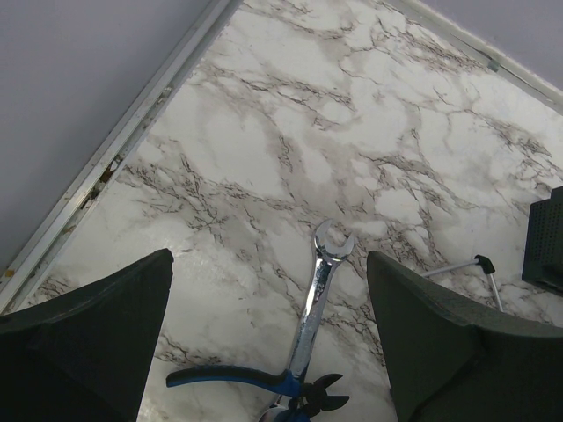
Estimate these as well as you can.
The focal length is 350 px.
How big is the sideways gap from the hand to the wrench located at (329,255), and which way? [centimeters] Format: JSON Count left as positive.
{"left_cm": -5.2}
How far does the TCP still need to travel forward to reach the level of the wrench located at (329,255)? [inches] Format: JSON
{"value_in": 4.3}
